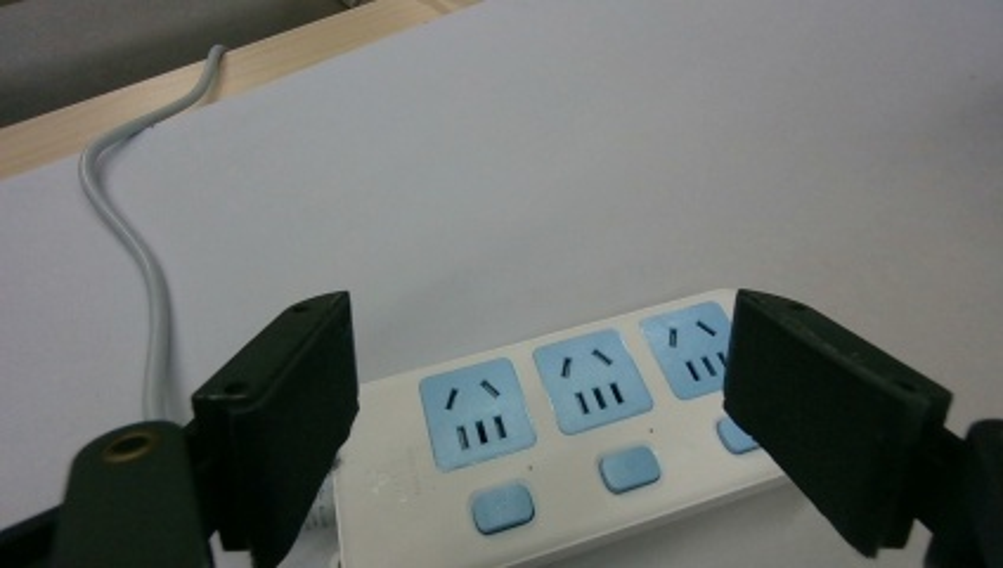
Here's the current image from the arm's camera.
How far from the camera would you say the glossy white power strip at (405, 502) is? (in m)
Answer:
0.159
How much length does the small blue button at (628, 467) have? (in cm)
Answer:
1.8
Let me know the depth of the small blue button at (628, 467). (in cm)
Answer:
16.3
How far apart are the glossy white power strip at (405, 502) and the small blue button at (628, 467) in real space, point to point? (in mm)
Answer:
71
